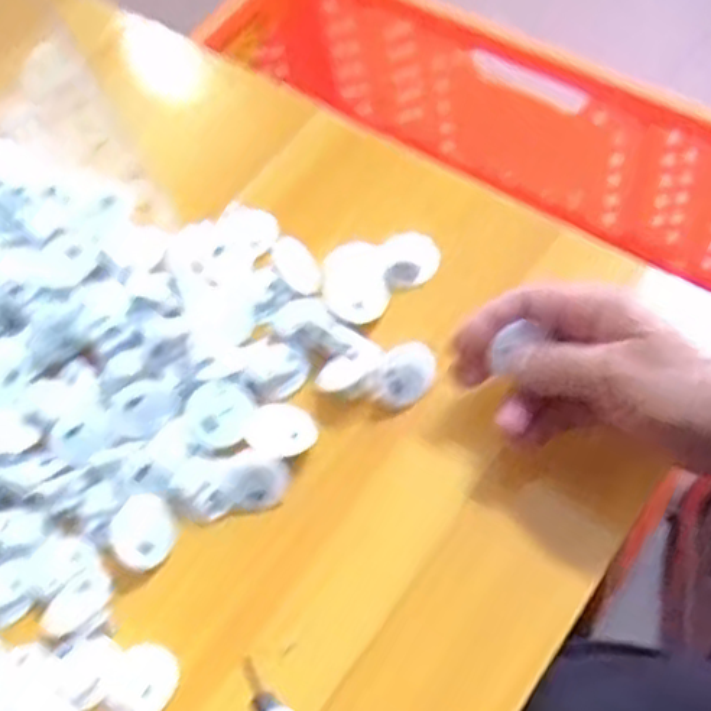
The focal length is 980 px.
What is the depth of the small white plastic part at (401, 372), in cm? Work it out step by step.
Edge pixels: (404, 342), (404, 409)
Actual span ≈ 3.5 cm
Span in pixels = 409 - 342 = 67 px
Depth = focal length * actual span / span in pixels = 980 * 3.5 / 67 = 51.2 cm
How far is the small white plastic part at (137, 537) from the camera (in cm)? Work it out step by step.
Edge pixels: (143, 493), (143, 572)
Actual span ≈ 3.8 cm
Span in pixels = 572 - 493 = 79 px
Depth = focal length * actual span / span in pixels = 980 * 3.8 / 79 = 47.1 cm
